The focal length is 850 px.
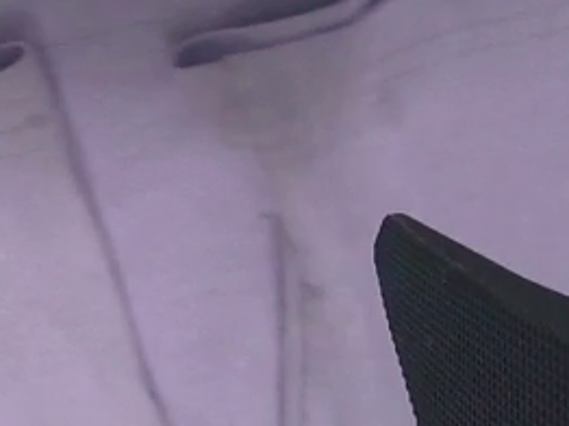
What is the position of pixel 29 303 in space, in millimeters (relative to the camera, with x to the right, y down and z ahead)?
(-60, 21, 196)

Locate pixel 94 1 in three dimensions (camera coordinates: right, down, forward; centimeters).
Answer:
(-3.4, -3.8, 14.7)

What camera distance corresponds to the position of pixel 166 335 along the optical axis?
8.47 inches

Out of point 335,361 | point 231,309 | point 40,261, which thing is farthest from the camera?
point 335,361

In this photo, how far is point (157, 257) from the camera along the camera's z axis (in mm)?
196

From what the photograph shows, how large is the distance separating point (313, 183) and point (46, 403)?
95mm

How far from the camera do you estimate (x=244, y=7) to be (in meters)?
0.155

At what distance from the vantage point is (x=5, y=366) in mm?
209

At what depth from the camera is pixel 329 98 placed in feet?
0.577

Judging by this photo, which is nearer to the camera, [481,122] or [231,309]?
[481,122]

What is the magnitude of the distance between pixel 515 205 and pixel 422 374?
8.9 cm

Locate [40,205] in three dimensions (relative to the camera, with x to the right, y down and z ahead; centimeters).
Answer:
(-5.1, -0.1, 17.5)

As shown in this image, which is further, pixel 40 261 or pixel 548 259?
pixel 548 259

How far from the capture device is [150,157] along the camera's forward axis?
17.5 cm

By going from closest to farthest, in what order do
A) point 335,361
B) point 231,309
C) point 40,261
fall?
point 40,261 → point 231,309 → point 335,361

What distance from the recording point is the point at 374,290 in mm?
222

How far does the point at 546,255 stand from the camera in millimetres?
228

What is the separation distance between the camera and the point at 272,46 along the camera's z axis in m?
0.158

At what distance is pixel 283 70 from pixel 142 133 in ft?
0.102

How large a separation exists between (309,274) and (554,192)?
0.060 meters

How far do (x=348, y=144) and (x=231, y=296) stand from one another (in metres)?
0.050

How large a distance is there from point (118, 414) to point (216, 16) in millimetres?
123

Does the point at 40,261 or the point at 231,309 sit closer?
the point at 40,261
